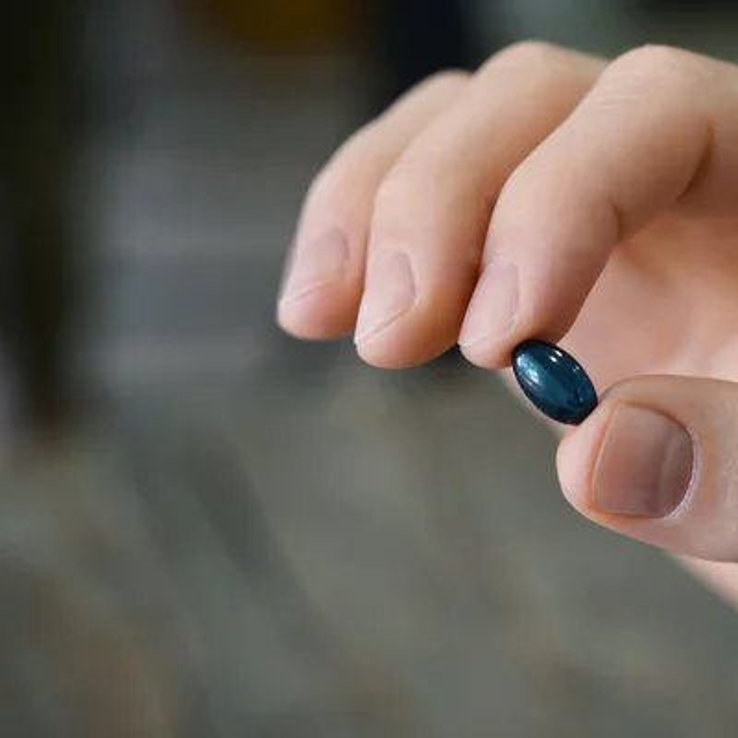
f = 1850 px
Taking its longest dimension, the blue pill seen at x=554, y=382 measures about 0.5 in.
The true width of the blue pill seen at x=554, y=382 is 0.3 in.
